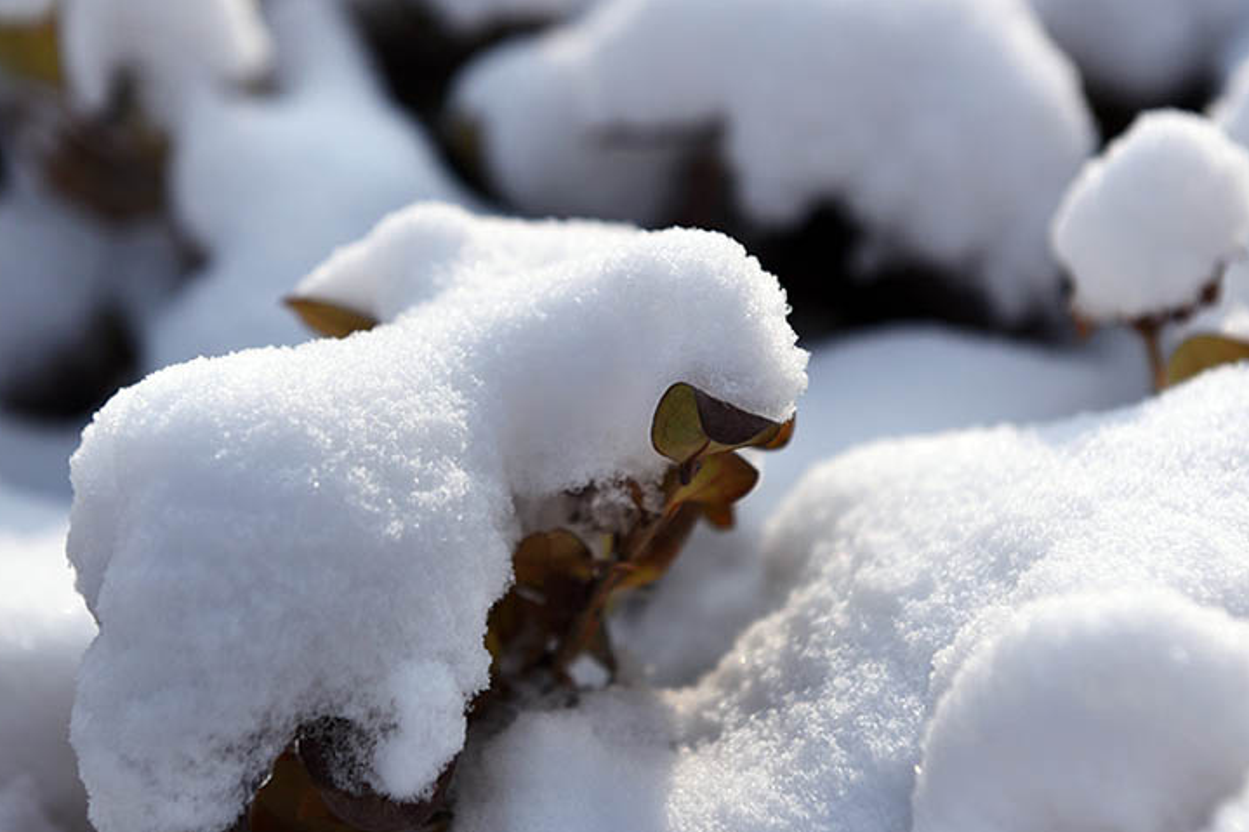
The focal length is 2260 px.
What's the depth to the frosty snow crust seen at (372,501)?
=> 11.3 inches
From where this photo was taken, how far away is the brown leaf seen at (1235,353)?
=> 13.5 inches
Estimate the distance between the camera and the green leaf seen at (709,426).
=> 11.5 inches
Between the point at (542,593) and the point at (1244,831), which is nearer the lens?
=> the point at (1244,831)
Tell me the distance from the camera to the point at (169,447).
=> 11.3 inches
